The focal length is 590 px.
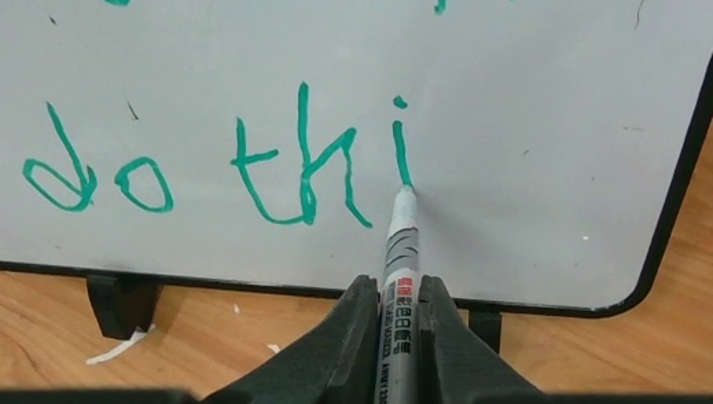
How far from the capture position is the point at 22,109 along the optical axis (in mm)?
222

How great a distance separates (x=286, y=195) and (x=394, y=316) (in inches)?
3.98

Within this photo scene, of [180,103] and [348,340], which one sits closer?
[348,340]

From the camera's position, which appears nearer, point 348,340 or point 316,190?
point 348,340

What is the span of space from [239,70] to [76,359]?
0.17m

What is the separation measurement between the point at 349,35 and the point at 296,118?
3.6cm

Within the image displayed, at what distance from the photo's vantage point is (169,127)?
21.5 cm

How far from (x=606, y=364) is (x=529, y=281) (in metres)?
0.06

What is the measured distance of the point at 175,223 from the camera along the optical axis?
24.3 centimetres

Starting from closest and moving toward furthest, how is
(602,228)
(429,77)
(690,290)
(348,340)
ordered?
(348,340) < (429,77) < (602,228) < (690,290)

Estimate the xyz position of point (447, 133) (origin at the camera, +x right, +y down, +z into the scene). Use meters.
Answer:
(0.030, -0.022, 0.193)

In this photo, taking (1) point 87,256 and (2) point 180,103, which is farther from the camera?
(1) point 87,256

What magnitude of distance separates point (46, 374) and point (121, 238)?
0.08 metres

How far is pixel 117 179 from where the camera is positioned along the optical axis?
234 mm

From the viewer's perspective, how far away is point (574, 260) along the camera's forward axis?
0.703ft

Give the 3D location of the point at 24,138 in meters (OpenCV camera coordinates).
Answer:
(-0.120, -0.023, 0.231)

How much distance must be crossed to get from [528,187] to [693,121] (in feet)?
0.18

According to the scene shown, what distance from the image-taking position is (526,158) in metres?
0.19

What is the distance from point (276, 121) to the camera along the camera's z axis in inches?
8.02

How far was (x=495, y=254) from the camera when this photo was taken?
0.22m

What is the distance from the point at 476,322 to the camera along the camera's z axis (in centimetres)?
23.7

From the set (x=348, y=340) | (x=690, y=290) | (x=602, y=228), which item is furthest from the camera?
(x=690, y=290)

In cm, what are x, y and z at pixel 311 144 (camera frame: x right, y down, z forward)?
(-1.5, -1.9, 20.7)
